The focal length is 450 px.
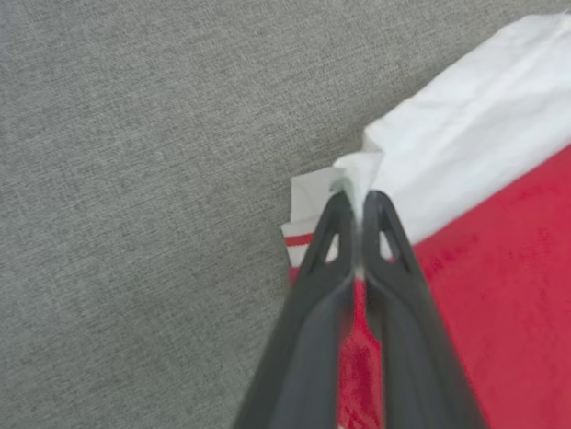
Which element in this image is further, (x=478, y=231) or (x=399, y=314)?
(x=478, y=231)

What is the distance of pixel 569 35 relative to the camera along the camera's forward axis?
0.138 meters

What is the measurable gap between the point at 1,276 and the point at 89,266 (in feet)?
0.099

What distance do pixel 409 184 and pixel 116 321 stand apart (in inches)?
4.52

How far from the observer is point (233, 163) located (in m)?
0.176

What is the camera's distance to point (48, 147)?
176 millimetres

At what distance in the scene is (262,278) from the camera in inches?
6.86

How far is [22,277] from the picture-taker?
173mm

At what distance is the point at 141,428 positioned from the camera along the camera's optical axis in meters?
0.172

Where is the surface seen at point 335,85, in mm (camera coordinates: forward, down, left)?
(179, -53, -20)

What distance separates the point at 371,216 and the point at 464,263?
0.099 meters

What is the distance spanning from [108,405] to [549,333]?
170 mm

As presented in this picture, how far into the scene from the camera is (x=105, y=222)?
174mm

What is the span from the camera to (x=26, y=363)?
17.2 centimetres

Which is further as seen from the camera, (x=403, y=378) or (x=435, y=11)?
(x=435, y=11)

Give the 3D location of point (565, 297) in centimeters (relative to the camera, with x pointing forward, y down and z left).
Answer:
(17.7, 3.5, -11.6)

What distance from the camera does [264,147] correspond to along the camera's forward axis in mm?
176

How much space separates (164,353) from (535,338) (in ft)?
0.472

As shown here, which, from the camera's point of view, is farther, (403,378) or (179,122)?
(179,122)

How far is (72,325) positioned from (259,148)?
9.2cm

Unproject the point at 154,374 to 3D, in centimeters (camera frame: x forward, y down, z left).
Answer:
(17.2, 5.7, 4.6)
